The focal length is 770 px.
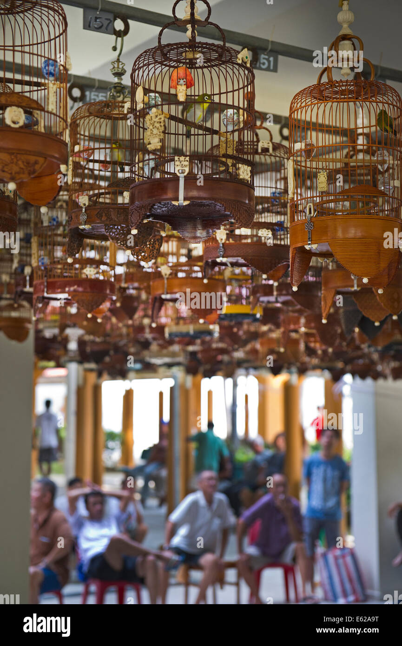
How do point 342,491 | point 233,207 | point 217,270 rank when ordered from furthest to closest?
1. point 342,491
2. point 217,270
3. point 233,207

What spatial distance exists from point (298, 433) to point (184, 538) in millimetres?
7785

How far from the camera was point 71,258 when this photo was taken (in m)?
4.88

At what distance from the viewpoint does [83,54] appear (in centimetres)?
674

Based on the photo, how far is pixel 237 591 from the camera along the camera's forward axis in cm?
1157

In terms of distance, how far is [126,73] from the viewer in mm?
6980

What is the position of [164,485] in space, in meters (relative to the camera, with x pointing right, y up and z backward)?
(-0.97, -4.30, -20.41)

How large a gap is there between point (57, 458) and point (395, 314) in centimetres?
1892

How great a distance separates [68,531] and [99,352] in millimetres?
2645

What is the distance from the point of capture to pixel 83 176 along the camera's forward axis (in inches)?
193

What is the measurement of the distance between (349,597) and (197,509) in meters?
3.38

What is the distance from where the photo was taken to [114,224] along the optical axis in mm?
4355

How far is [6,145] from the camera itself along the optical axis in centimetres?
317

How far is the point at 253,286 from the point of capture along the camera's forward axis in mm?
6020

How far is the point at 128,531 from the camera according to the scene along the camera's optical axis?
12.6 metres

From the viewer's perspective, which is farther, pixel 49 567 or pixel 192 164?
pixel 49 567

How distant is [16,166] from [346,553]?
11.4 metres

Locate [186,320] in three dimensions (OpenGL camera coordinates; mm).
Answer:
(-168, 30, -9000)

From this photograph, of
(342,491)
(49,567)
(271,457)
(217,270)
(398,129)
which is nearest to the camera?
(398,129)

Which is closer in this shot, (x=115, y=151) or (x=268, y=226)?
(x=268, y=226)

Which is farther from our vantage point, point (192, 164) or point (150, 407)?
point (150, 407)

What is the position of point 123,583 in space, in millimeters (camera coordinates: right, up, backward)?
(-1006, -3403, -10078)

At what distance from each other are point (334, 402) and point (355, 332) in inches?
493
